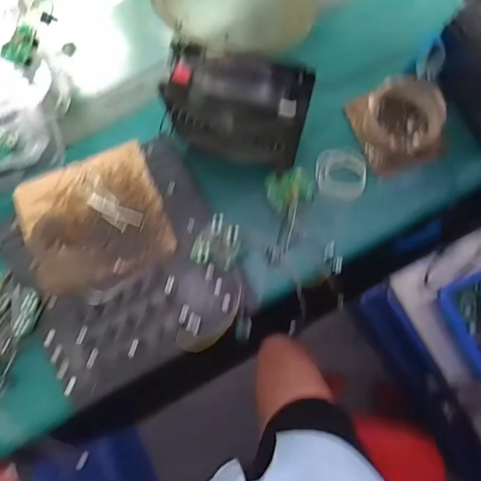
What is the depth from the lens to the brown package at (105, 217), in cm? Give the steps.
Edge pixels: (25, 247), (161, 196)
Real span across the line of sight ≈ 17.4 cm
Apparent span = sqrt((161 - 25)^2 + (247 - 196)^2) = 145 px
Focal length ≈ 420 px
Depth = focal length * real span / apparent span = 420 * 17.4 / 145 = 50.4 cm
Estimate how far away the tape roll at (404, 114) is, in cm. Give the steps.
Edge pixels: (363, 115), (446, 115)
Real span across the line of sight ≈ 9.9 cm
Apparent span = 446 - 363 = 83 px
Depth = focal length * real span / apparent span = 420 * 9.9 / 83 = 50.1 cm
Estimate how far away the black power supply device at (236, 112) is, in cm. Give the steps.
Edge pixels: (158, 86), (305, 122)
Real span across the line of sight ≈ 16.2 cm
Apparent span = sqrt((305 - 158)^2 + (122 - 86)^2) = 151 px
Depth = focal length * real span / apparent span = 420 * 16.2 / 151 = 45.1 cm
